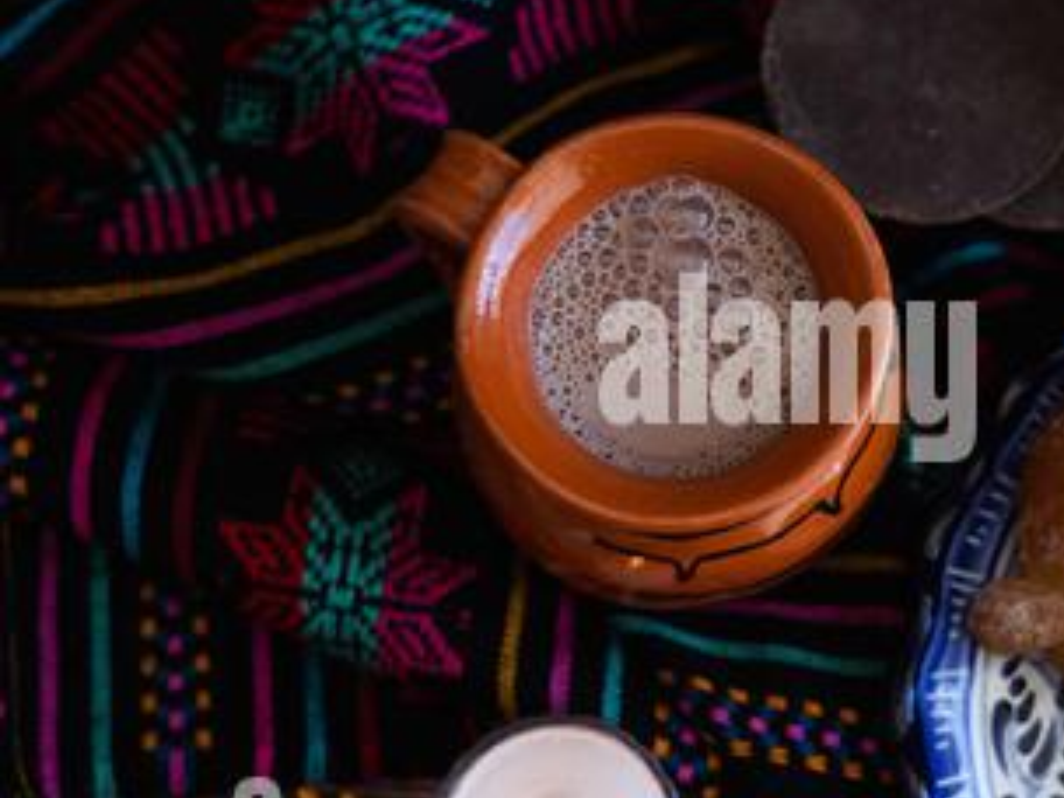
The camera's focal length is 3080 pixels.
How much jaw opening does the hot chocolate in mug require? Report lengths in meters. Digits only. 0.088
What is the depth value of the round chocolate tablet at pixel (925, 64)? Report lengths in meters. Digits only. 0.653
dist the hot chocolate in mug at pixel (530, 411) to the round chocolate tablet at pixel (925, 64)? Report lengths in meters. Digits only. 0.126
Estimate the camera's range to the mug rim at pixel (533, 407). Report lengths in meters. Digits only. 0.589
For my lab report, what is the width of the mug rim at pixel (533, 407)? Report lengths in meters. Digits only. 0.082
